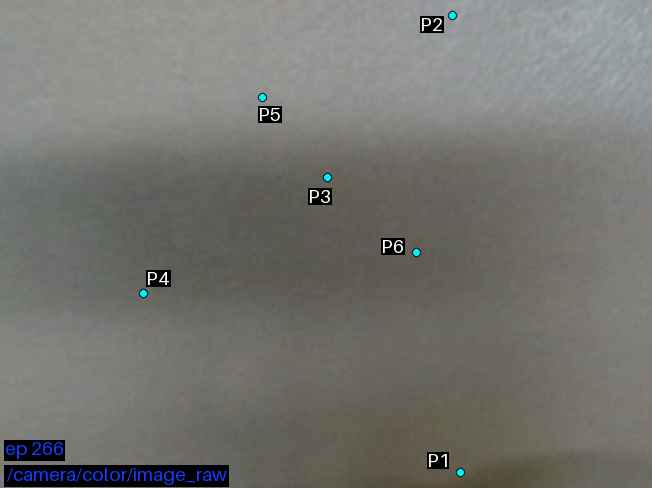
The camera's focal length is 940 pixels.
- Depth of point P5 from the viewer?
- 16.5cm
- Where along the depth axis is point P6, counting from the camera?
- 16.5cm
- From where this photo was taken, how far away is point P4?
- 17.4cm
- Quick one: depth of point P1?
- 16.9cm
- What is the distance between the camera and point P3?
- 16.5cm
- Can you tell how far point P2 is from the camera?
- 15.8cm
